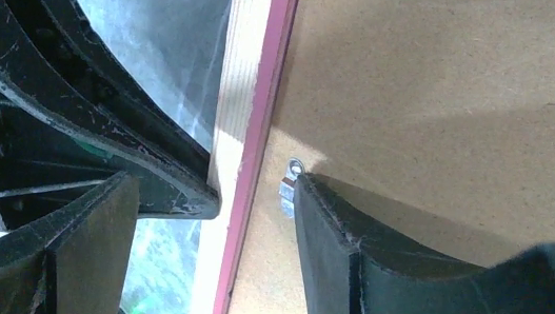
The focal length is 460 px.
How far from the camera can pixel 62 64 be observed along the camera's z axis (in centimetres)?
14.6

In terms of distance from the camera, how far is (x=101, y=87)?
154 millimetres

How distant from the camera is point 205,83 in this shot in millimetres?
190

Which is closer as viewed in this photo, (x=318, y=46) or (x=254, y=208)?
(x=318, y=46)

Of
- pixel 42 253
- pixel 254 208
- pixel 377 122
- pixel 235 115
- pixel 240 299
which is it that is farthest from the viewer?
pixel 240 299

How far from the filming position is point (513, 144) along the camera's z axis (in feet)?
0.34

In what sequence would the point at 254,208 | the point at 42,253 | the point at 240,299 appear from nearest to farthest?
the point at 42,253 < the point at 254,208 < the point at 240,299

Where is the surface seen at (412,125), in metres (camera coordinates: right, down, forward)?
(0.033, -0.008, 0.117)

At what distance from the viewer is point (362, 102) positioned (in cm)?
12.5

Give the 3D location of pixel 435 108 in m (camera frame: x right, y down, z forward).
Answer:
(0.037, -0.012, 0.111)

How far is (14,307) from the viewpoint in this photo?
64 mm

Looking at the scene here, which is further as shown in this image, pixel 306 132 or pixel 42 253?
pixel 306 132

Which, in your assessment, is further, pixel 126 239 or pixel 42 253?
pixel 126 239

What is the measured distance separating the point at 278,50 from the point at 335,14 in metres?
0.02

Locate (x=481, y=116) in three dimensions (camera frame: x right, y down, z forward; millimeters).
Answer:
(45, -9, 105)

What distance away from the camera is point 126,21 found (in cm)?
21.6

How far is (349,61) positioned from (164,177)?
0.262 feet

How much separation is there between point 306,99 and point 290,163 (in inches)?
1.03

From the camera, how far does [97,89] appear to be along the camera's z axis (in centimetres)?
15.4

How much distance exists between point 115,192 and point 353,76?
0.07 metres

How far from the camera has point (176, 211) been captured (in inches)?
7.05

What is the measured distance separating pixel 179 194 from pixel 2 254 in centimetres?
9.6

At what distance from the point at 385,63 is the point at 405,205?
40mm
